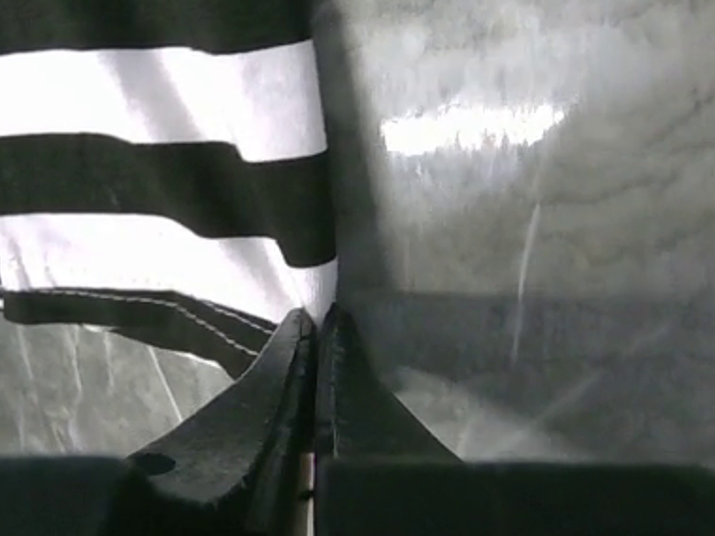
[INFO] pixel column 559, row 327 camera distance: 126 millimeters
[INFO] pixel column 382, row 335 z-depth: 151 millimeters
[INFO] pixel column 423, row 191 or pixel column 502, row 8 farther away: Pixel column 423, row 191
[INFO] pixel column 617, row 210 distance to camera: 111 millimeters
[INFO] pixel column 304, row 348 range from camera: 122 millimeters
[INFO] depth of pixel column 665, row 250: 110 millimeters
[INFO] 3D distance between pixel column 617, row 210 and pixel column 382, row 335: 57 millimeters
